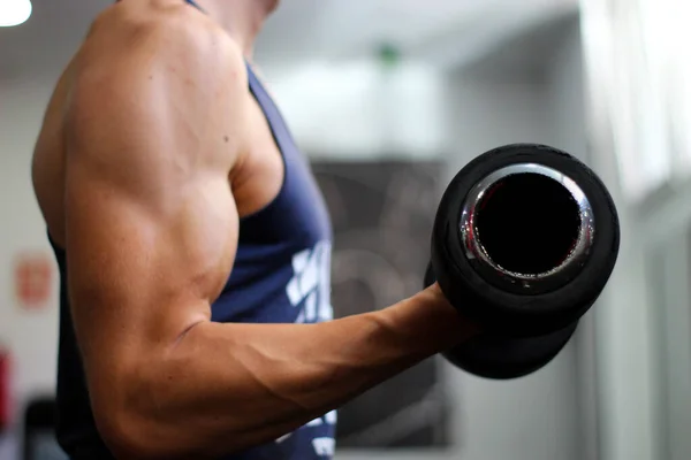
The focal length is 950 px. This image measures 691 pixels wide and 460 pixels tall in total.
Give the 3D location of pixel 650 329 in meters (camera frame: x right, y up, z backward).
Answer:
(1.07, -0.35, -3.33)

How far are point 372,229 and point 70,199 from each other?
3216 millimetres

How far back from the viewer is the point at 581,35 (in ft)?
11.8

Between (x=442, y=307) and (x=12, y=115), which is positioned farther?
(x=12, y=115)

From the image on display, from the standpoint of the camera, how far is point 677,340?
2.96 metres

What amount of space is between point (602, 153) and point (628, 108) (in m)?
0.30

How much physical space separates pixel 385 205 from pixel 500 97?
720mm

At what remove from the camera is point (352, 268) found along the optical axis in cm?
388

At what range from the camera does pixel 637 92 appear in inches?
119

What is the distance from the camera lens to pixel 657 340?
3242mm

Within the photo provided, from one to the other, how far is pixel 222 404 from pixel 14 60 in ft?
11.5

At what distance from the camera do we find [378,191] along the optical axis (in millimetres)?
3955

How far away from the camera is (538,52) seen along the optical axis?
3.92m

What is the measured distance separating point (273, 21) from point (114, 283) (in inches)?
117

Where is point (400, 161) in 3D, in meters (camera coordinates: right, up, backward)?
(0.23, 0.29, -4.00)

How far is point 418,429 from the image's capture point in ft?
12.5

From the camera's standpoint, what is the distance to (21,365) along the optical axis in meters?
3.86

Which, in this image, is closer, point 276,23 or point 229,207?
point 229,207

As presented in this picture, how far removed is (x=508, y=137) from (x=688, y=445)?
1666mm

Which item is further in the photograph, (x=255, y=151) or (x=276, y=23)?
(x=276, y=23)

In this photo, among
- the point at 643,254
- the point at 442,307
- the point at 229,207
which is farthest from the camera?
the point at 643,254

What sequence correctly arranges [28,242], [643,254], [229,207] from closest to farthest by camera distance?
[229,207] < [643,254] < [28,242]

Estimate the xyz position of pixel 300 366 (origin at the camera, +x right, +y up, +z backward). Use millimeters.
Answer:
(-31, -93, -648)
